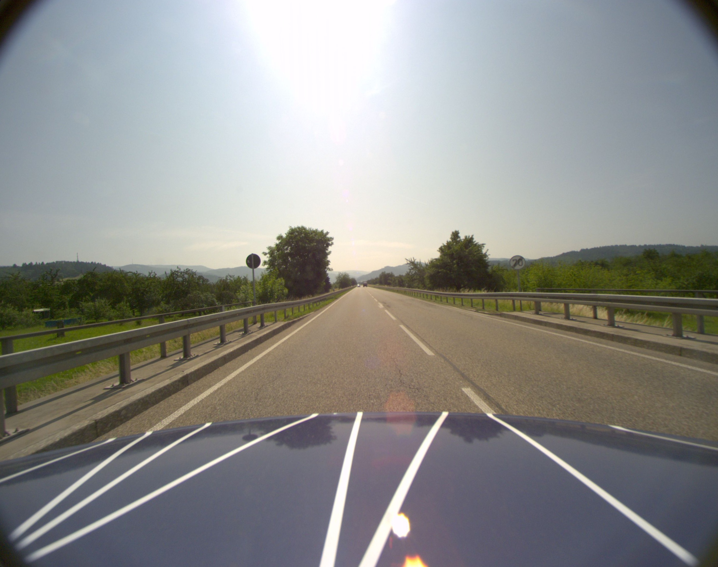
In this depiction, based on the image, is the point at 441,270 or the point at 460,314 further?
the point at 441,270

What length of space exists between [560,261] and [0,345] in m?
66.0

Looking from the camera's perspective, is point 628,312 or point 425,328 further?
point 425,328

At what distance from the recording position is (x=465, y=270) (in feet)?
88.1

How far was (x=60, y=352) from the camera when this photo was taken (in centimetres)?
2078

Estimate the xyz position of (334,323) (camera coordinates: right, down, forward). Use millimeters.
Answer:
(-1167, 1681, 11464)

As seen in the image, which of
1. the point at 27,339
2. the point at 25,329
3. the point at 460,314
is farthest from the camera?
the point at 25,329

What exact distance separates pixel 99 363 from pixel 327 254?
102ft

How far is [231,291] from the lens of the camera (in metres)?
51.9

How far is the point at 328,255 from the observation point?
3405cm

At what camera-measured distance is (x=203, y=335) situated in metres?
5.46

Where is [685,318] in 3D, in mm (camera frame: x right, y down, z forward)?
(6217, 616, 4826)

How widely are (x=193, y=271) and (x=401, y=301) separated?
2020 inches

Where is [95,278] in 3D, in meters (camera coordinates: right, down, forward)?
(-47.95, -1.44, 45.67)

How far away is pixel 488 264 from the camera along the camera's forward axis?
27.9m

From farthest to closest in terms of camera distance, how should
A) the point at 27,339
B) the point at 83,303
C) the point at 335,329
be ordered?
the point at 83,303 → the point at 27,339 → the point at 335,329

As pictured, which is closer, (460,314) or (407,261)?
(460,314)

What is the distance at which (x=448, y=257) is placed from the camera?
93.0ft

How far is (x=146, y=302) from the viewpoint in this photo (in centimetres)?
4818

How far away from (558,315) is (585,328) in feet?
11.6

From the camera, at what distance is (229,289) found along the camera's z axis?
51362 mm

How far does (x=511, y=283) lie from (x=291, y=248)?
132ft

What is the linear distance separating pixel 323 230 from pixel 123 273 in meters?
49.1
